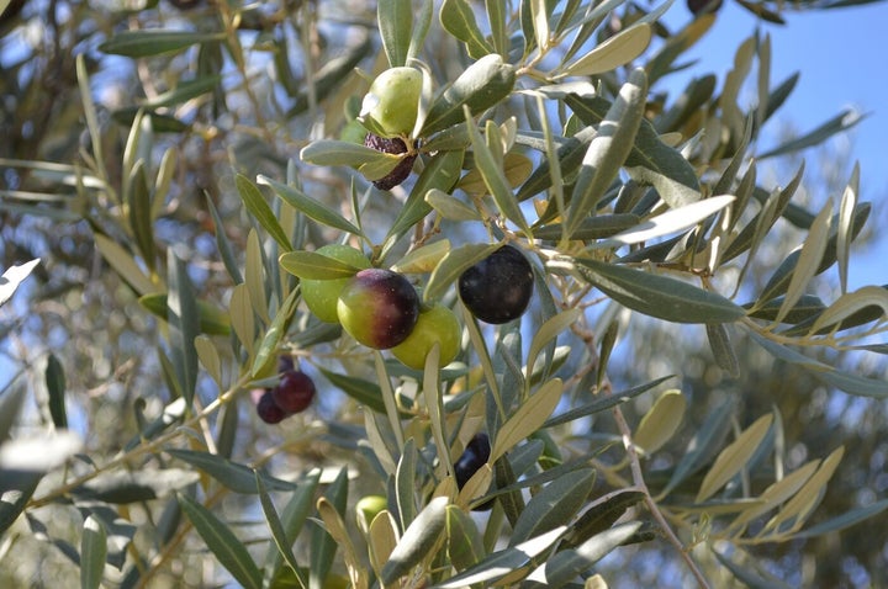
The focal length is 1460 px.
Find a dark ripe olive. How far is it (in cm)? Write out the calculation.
Pixel: (497, 286)
Edge pixels: (472, 314), (523, 254)
Size in pixels = √((523 - 472)² + (314 - 254)²) = 79 px
Actual size ≈ 2.1 cm
Distance from the camera = focal length × actual size / size in pixels = 1460 × 2.1 / 79 = 38.8 cm
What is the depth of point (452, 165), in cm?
40.4
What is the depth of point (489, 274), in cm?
39.5
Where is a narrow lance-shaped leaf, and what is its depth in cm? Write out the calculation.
Pixel: (659, 295)
Edge pixels: (577, 268), (739, 318)
Size in pixels = √((739 - 577)² + (318 - 268)²) = 170 px
Actual size ≈ 4.3 cm
Distance from the camera = focal length × actual size / size in pixels = 1460 × 4.3 / 170 = 36.9 cm
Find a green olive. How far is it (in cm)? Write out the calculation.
Pixel: (392, 102)
Edge pixels: (378, 133), (410, 68)
Size in pixels = √((410 - 378)² + (133 - 68)²) = 72 px
Actual size ≈ 2.0 cm
Distance from the camera = focal length × actual size / size in pixels = 1460 × 2.0 / 72 = 40.6 cm
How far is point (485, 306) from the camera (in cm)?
39.7
